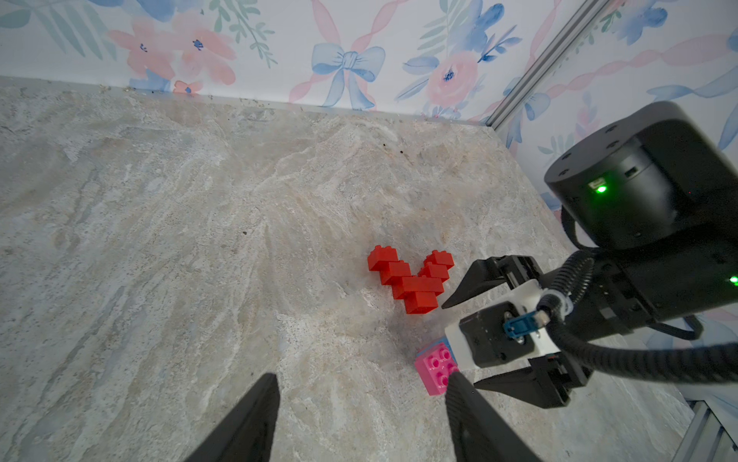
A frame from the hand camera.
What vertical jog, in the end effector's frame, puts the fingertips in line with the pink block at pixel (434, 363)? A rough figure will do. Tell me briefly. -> You'd move 13 cm down.
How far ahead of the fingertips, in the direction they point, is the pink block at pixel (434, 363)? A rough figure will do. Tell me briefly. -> 11 cm or so.
